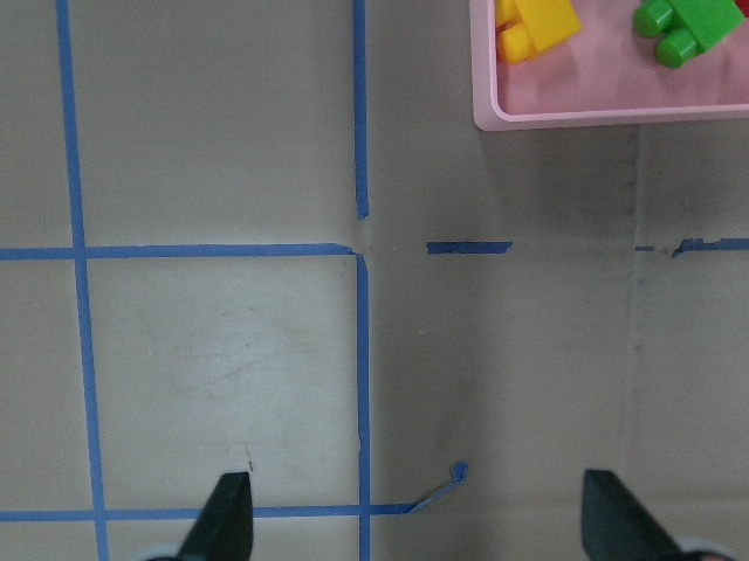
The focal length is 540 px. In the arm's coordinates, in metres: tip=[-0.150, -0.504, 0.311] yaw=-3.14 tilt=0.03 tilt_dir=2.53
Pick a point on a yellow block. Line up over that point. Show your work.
Yellow block: at (531, 26)
Spot straight below the gripper: (384, 303)
Offset right in the picture ~ 0.115 m
Offset up in the picture ~ 0.222 m
Picture right, in the arm's axes = (cos(yaw), sin(yaw)) = (cos(-3.14), sin(-3.14)) = (-1.000, -0.002)
Picture up, in the arm's axes = (-sin(yaw), cos(yaw)) = (0.002, -1.000)
Move = offset right * picture right + offset up * picture up = 0.115 * (-1.000, -0.002) + 0.222 * (0.002, -1.000) = (-0.115, -0.222) m
New position = tip + move = (-0.150, -0.504) + (-0.115, -0.222) = (-0.265, -0.726) m
Distance to move = sqrt((-0.115)**2 + (-0.222)**2) = 0.250 m
Already lined up (within 0.02 m)? 0.250 >= 0.02, so no
